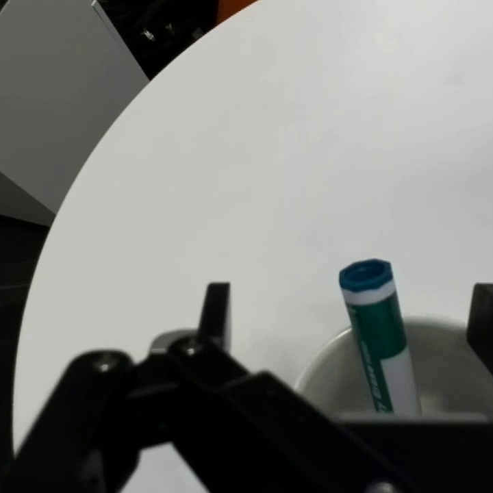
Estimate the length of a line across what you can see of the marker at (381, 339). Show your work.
Physical span ≈ 1.7 cm
Edges: (357, 345), (405, 334)
Span in pixels = √((405 - 357)² + (345 - 334)²) = 49 px
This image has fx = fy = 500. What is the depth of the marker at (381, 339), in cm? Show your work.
Depth = focal length · physical span / span in pixels = 500 · 1.7 / 49 = 17.3 cm
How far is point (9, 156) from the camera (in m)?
1.006
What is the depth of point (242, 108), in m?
0.396
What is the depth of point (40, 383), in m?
0.337
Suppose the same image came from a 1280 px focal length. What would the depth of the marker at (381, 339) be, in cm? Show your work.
Depth = focal length · physical span / span in pixels = 1280 · 1.7 / 49 = 44.4 cm
